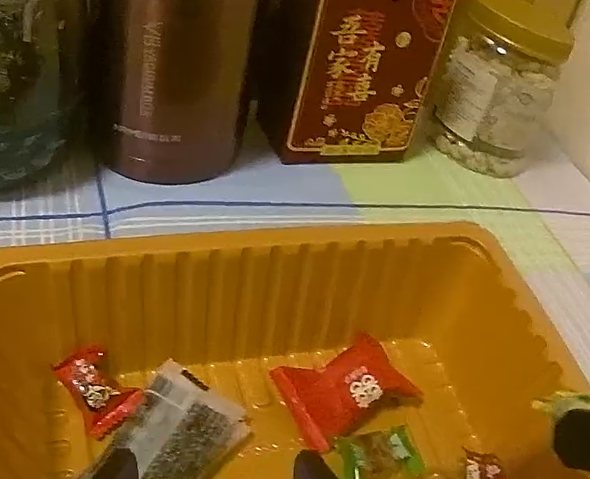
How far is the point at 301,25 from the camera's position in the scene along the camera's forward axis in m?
0.379

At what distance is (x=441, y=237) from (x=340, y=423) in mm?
110

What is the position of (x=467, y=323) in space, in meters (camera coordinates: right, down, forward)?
(0.094, 0.043, 0.316)

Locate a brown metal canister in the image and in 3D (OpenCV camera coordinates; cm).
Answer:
[183,25], at (-6.1, -12.6, 33.0)

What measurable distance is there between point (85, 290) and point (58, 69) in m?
0.150

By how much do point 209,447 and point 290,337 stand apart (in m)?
0.081

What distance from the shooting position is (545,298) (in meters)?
0.399

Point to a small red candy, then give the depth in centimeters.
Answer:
(94, 391), 24.8 centimeters

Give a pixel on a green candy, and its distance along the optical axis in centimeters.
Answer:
(380, 456), 26.0 centimeters

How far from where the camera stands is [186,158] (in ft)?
1.265

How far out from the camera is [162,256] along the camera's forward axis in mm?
257

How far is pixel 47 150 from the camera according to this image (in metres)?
0.343

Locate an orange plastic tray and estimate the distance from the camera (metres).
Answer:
(235, 266), 0.271 metres

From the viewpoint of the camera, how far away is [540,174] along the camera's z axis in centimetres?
53.4

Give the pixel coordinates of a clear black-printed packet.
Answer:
(187, 431)

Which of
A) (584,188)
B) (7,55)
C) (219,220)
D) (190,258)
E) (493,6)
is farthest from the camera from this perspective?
(584,188)

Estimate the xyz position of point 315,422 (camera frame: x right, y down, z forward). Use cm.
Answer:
(1.1, 8.4, 27.0)

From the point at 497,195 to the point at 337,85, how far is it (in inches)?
6.81

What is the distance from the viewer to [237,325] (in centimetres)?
28.8

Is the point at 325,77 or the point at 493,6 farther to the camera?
the point at 493,6

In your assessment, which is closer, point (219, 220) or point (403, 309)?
point (403, 309)

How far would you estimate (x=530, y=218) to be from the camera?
470 mm

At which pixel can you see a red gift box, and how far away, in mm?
(364, 57), 394 mm
